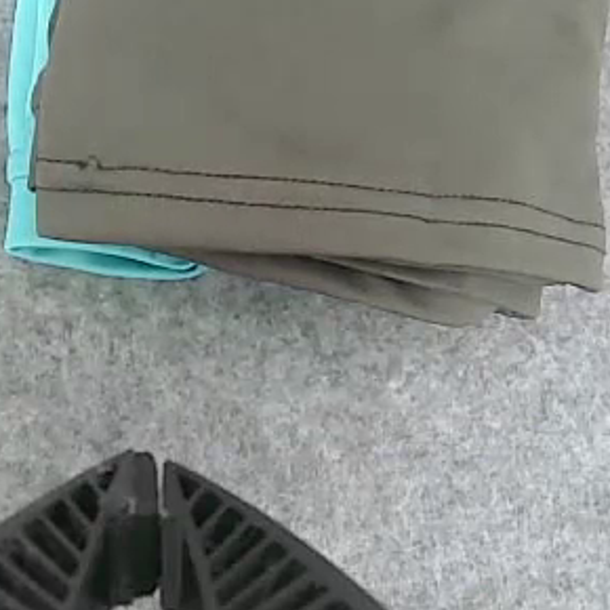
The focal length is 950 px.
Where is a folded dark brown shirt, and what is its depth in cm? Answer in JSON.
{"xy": [333, 13], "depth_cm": 24.0}
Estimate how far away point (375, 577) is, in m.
0.28
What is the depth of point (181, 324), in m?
0.27
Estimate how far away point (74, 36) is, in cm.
22.2
